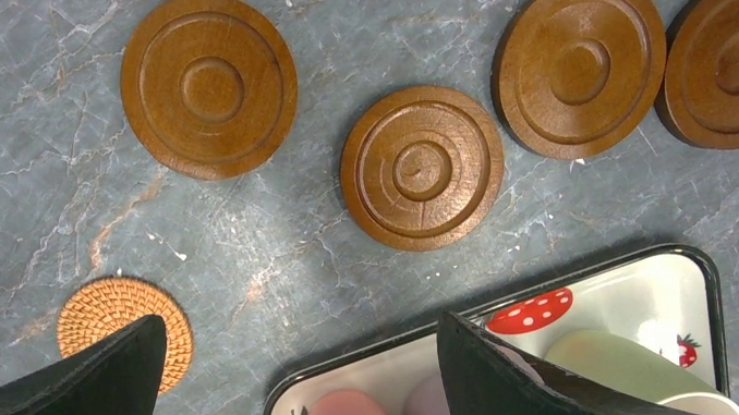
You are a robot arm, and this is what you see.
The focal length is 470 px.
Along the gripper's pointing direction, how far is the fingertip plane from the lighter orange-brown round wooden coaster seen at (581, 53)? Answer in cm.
~21.1 cm
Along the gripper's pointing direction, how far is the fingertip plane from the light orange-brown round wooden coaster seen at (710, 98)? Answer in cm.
~19.8 cm
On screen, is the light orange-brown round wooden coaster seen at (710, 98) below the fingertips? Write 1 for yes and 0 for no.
0
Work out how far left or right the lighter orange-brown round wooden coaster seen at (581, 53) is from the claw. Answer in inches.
right 7.1 in
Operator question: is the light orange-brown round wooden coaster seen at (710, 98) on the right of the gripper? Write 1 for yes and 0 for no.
1
